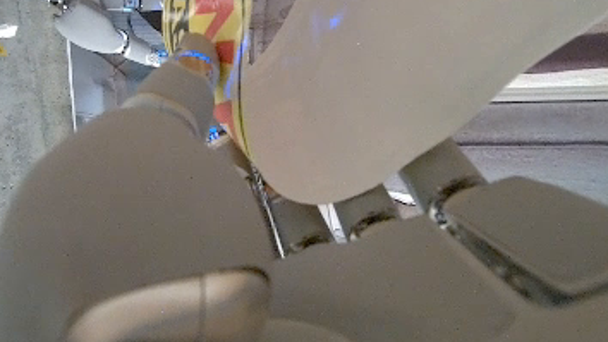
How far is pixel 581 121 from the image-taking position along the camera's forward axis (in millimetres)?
456

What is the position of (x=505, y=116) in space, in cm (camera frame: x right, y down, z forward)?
(21.8, -5.8, 46.6)

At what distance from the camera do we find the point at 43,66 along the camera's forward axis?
762 mm

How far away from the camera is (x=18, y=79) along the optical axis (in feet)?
2.36

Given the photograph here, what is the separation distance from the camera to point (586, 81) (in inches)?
16.78

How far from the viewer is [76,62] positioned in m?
0.73

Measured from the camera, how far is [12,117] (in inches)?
28.43

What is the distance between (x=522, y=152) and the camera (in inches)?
19.15

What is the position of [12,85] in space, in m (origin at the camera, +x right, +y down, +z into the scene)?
(-0.617, -0.166, 0.711)

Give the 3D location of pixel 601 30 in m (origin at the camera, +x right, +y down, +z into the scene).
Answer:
(0.267, -0.121, 0.395)

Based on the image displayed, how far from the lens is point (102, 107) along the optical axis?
0.81m

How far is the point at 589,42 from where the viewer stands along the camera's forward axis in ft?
1.32
